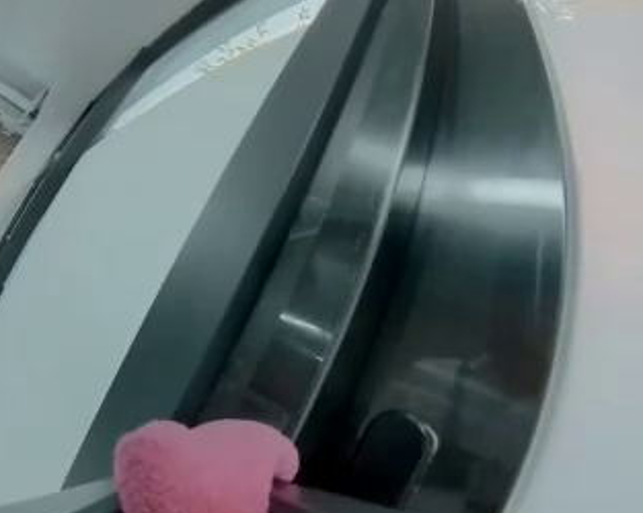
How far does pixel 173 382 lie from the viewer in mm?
124

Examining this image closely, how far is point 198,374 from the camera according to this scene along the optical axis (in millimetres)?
124

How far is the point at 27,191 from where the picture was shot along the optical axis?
1588mm

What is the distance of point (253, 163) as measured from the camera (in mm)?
191

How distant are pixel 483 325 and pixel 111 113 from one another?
184.7cm

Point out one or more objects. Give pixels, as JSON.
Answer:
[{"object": "dark knob", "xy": [393, 450]}]

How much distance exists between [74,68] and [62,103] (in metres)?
0.304

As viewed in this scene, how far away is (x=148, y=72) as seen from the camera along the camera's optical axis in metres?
1.410

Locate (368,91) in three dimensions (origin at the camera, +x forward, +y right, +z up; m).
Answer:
(0.202, 0.034, 0.103)

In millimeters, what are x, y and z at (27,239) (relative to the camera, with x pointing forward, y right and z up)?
(1039, -1337, 150)

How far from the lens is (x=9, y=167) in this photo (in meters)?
1.506

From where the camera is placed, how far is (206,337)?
132 millimetres

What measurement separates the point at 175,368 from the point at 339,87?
19.5cm

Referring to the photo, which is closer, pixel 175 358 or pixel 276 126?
pixel 175 358

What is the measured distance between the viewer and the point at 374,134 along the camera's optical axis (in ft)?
0.589

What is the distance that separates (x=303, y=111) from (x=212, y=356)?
0.514 feet
